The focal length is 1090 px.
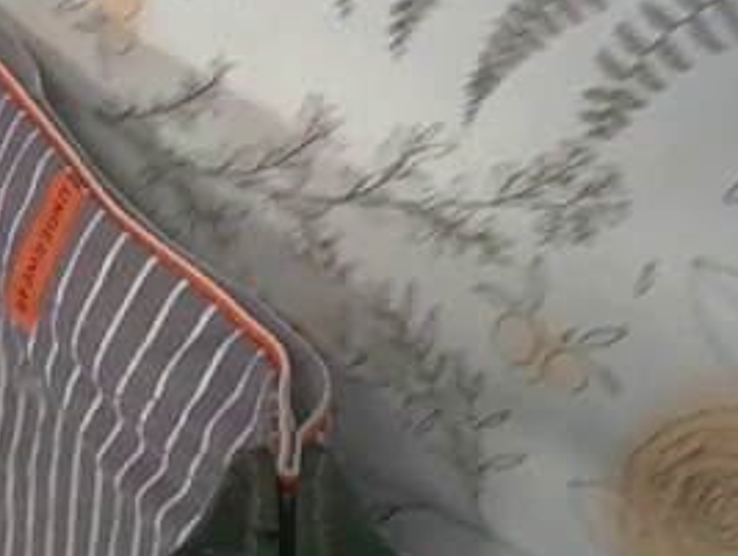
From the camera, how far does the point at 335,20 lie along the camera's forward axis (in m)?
0.201

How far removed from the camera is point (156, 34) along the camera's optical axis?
218 millimetres

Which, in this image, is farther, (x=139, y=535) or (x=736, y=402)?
(x=139, y=535)

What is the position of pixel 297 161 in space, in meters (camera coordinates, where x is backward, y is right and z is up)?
(-0.210, -0.014, 0.022)

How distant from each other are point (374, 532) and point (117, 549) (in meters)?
0.152

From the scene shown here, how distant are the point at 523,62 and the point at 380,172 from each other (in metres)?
0.033

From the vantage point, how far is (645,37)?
180 millimetres

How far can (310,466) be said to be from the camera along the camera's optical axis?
0.132 metres

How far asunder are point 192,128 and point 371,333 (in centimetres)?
5.5

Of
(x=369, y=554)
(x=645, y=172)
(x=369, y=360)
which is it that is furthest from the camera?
(x=369, y=360)

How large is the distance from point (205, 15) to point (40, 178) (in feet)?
0.158

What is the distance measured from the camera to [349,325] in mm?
212

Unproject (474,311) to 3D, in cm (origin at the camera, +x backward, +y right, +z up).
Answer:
(-20.0, 1.9, -0.6)

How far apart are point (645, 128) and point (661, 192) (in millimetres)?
11

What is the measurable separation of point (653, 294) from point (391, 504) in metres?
0.067

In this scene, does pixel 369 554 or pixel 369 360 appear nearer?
pixel 369 554

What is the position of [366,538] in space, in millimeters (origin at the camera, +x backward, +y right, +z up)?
(-107, 0, -26)

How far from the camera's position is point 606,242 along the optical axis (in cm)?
18.8

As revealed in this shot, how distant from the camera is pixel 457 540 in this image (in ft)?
0.689

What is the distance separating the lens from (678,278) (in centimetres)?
18.4

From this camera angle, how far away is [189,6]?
0.214m

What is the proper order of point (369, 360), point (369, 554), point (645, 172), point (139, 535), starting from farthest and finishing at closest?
point (139, 535), point (369, 360), point (645, 172), point (369, 554)

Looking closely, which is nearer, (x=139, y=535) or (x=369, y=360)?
(x=369, y=360)
